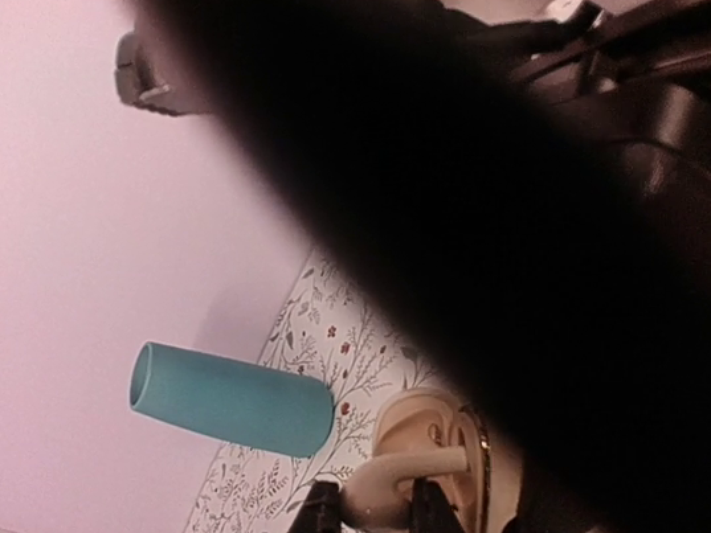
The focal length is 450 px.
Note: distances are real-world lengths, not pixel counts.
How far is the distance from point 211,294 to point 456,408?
1.859 feet

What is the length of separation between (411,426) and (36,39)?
0.606 metres

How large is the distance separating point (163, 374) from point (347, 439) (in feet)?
0.673

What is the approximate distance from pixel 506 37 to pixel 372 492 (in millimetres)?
89

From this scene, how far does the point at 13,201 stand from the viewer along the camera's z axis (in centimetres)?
45.2

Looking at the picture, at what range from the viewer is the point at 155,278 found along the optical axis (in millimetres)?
572

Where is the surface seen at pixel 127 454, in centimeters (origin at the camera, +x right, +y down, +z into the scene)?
(-35.1, 28.5, 59.4)

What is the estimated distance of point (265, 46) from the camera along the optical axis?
2.22 inches

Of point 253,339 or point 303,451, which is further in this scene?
point 253,339

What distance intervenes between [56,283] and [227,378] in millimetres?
288

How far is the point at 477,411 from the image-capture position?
0.292ft

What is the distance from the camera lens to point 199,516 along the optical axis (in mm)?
642

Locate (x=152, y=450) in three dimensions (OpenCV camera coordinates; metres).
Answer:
(-0.316, 0.283, 0.615)

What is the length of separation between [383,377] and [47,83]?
21.03 inches

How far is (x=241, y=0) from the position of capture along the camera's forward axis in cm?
5.4

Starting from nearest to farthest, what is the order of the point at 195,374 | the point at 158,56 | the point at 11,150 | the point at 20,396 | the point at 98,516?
1. the point at 158,56
2. the point at 195,374
3. the point at 11,150
4. the point at 20,396
5. the point at 98,516

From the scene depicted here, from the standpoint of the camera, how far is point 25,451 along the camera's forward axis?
0.507 m

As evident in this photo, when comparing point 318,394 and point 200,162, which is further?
point 200,162

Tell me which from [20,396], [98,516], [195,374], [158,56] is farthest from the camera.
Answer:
[98,516]

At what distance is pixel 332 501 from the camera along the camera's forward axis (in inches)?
3.21

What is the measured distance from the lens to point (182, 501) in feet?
2.152

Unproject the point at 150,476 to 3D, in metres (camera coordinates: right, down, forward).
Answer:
(-0.330, 0.333, 0.619)

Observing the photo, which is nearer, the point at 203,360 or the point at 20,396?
the point at 203,360
